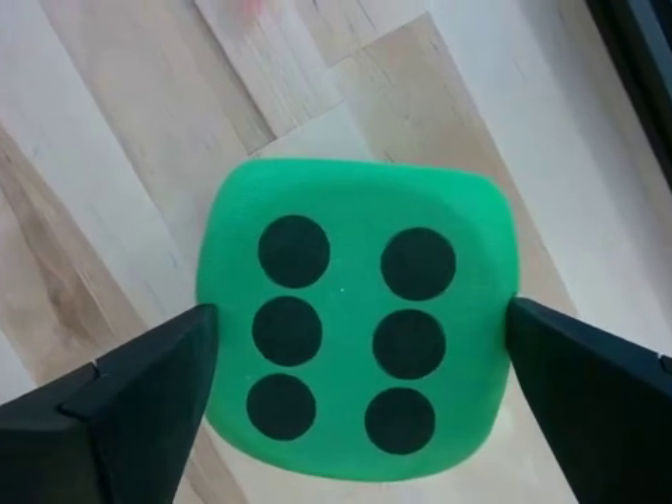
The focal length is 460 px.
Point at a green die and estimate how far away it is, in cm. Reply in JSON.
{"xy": [357, 268], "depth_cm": 10.5}
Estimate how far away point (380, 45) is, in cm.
17.5
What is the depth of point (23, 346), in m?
0.196
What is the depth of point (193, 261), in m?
0.189
